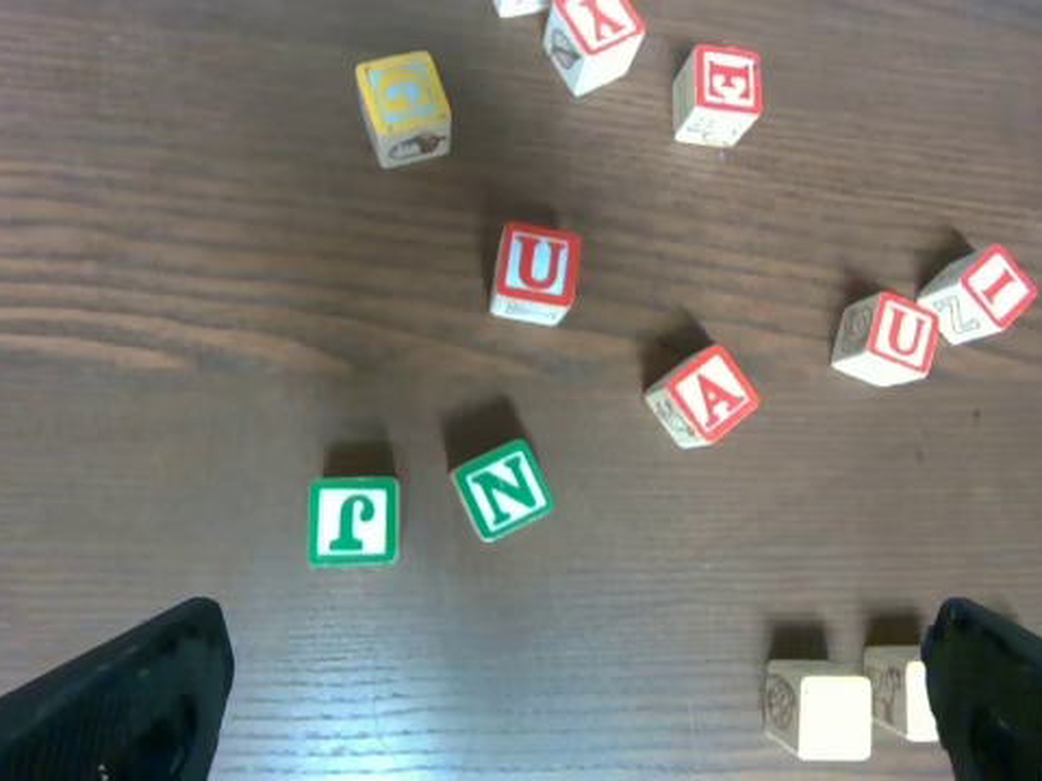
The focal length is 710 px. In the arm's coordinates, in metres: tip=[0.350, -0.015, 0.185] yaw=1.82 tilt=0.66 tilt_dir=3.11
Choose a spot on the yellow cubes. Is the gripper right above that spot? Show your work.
Yellow cubes: pixel (823, 712)
Going straight down, the gripper lands at: (465, 558)
Error right in the picture ≈ 0.136 m
Error up in the picture ≈ -0.056 m
Picture right, in the arm's axes = (cos(yaw), sin(yaw)) = (cos(1.82), sin(1.82)) = (-0.247, 0.969)
Picture up, in the arm's axes = (-sin(yaw), cos(yaw)) = (-0.969, -0.247)
Move = error right × picture right + error up × picture up = 0.136 × (-0.247, 0.969) + (-0.056) × (-0.969, -0.247) = (0.021, 0.146) m
Target = tip + move = (0.350, -0.015) + (0.021, 0.146) = (0.371, 0.131) m
Length of the move = √(0.021² + 0.146²) = 0.148 m
Lined up (within 0.02 m)? 0.148 ≥ 0.02, so no
